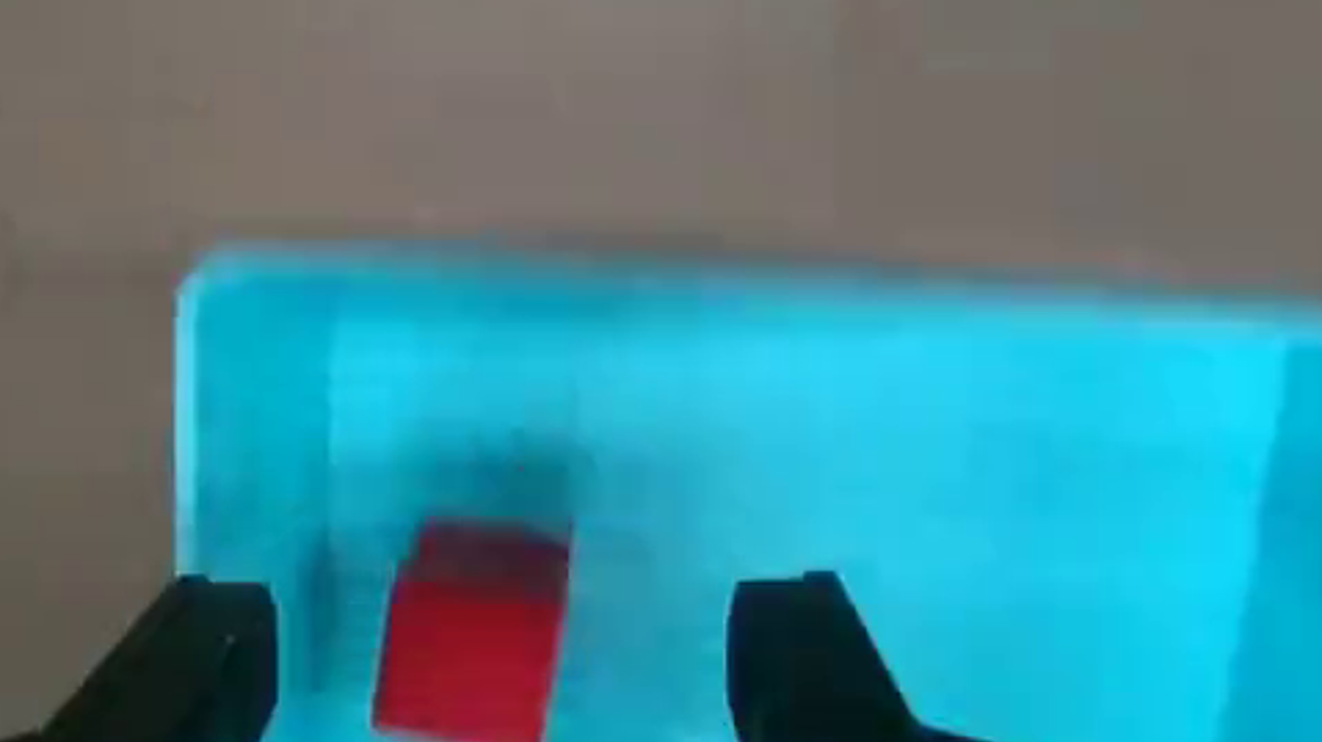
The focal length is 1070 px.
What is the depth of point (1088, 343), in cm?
32.8
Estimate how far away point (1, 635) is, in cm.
35.1
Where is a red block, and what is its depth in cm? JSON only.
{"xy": [476, 630], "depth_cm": 29.2}
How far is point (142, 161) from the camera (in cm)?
32.4
